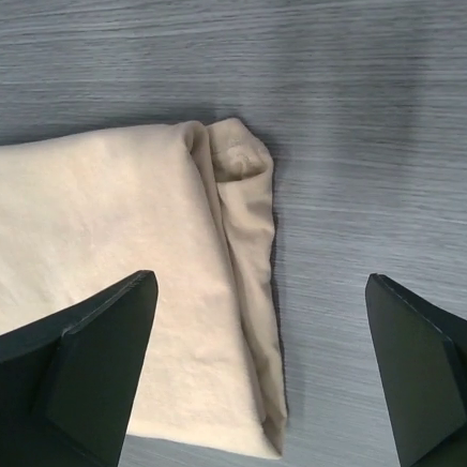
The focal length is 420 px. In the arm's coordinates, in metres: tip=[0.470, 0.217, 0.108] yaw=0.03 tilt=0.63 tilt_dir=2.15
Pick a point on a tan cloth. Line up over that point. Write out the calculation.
Tan cloth: at (56, 217)
Where the gripper would land: (318, 210)
Error right in the picture ≈ -0.161 m
Error up in the picture ≈ -0.017 m
Picture right, in the arm's axes = (cos(yaw), sin(yaw)) = (cos(0.03), sin(0.03)) = (1.000, 0.030)
Picture up, in the arm's axes = (-sin(yaw), cos(yaw)) = (-0.030, 1.000)
Move = error right × picture right + error up × picture up = -0.161 × (1.000, 0.030) + (-0.017) × (-0.030, 1.000) = (-0.160, -0.022) m
Target = tip + move = (0.470, 0.217) + (-0.160, -0.022) = (0.310, 0.195) m
Length of the move = √((-0.160)² + (-0.022)²) = 0.162 m
Lined up before the move (within 0.02 m)? 0.162 ≥ 0.02, so no
